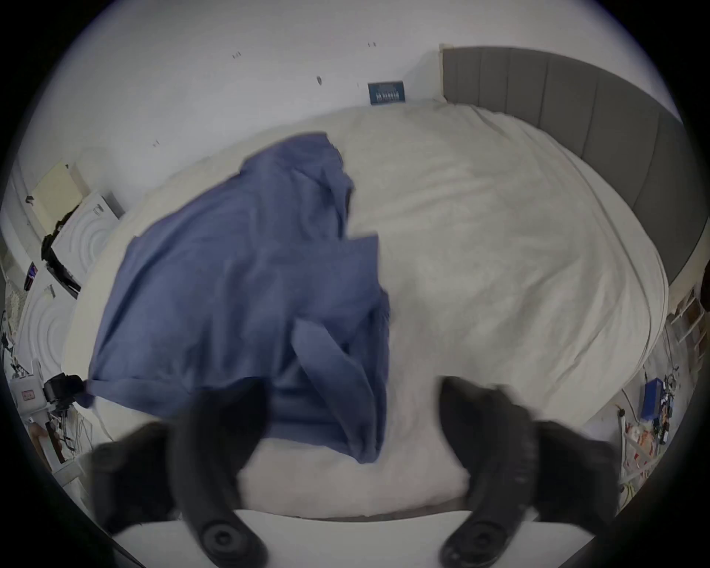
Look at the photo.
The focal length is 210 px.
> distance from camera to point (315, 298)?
16.8 centimetres, roughly.
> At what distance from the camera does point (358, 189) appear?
I'd estimate 27.0 centimetres.
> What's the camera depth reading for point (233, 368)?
Close to 15.4 centimetres.
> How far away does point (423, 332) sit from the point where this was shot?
Depth: 15.7 centimetres.
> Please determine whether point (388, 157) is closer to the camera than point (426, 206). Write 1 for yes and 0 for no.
0
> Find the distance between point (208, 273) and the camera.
It's 21.8 centimetres away.
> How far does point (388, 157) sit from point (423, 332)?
roughly 29.4 centimetres
